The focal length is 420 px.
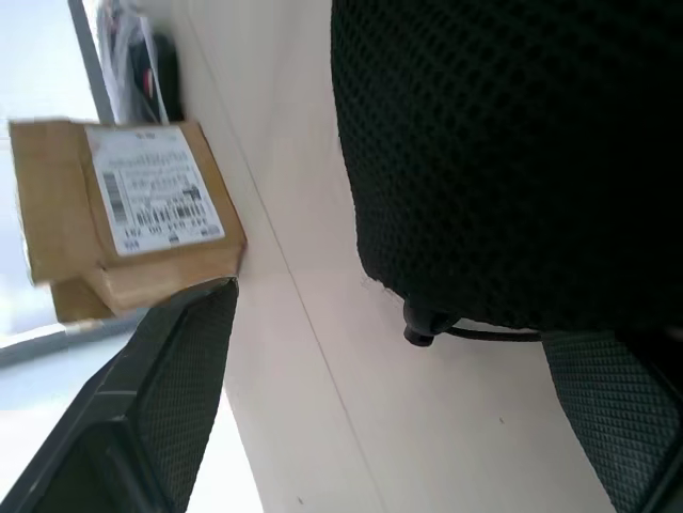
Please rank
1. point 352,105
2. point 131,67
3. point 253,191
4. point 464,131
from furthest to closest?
point 131,67
point 253,191
point 352,105
point 464,131

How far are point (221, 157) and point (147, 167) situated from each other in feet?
0.19

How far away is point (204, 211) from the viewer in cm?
32.4

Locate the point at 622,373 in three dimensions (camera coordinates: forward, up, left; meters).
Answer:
(0.068, -0.019, -0.046)

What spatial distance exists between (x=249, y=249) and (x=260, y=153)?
0.09 meters

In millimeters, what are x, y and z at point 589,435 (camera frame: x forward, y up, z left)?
(76, -33, -46)

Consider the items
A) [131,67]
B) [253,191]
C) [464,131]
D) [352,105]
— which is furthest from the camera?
[131,67]

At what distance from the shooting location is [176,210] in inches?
12.41

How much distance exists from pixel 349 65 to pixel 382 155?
0.79 inches

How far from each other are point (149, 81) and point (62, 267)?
20.6 cm

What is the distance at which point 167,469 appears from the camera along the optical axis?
0.204 ft

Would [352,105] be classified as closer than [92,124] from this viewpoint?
Yes

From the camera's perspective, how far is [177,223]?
31.1cm

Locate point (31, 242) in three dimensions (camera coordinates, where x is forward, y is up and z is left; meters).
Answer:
(0.268, 0.011, 0.201)

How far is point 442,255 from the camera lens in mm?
71

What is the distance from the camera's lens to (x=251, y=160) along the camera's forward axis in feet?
0.89

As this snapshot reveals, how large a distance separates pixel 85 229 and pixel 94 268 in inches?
1.11

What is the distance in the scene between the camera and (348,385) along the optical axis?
0.21 m

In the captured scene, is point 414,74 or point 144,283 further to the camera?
point 144,283

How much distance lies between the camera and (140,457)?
5.7 centimetres

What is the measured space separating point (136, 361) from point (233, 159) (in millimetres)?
261

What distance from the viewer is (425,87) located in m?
0.07

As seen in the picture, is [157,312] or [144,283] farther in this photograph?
[144,283]
